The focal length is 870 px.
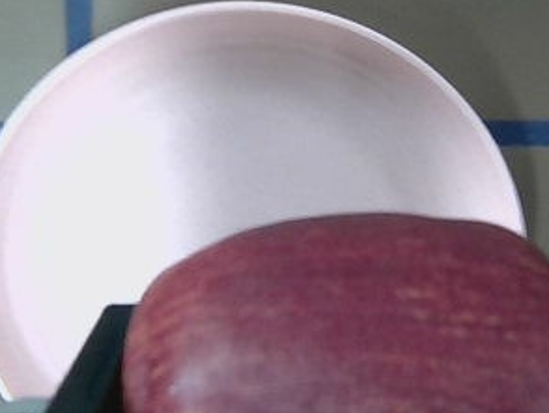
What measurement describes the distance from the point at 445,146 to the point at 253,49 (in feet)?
0.245

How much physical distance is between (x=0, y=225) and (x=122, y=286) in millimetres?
51

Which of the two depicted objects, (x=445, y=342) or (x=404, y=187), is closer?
(x=445, y=342)

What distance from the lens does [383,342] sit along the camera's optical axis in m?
0.110

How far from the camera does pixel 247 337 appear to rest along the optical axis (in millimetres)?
113

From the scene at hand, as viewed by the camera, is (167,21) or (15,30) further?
(15,30)

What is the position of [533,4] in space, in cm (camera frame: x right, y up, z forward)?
(9.1, 7.1, 30.3)

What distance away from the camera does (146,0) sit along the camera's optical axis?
30.8cm

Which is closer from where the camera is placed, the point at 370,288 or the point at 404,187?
the point at 370,288

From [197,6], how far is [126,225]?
0.297 feet

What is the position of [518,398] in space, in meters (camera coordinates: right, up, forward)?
(0.030, -0.023, 0.109)

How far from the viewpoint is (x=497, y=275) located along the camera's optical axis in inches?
4.69

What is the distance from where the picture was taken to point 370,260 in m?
0.119

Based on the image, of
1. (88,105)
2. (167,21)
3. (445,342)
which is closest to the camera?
(445,342)

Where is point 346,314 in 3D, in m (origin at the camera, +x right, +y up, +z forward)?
(0.009, -0.014, 0.113)

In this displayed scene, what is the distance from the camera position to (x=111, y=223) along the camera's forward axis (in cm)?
32.6

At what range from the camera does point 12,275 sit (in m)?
0.322

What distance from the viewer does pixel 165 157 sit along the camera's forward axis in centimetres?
31.7

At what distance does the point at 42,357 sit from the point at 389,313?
0.247 metres

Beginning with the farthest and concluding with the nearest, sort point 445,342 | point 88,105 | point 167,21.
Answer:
point 88,105, point 167,21, point 445,342

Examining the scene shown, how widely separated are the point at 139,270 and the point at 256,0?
10.9 centimetres

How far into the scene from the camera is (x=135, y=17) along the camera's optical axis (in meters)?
0.310

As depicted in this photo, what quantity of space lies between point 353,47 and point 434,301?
185 millimetres
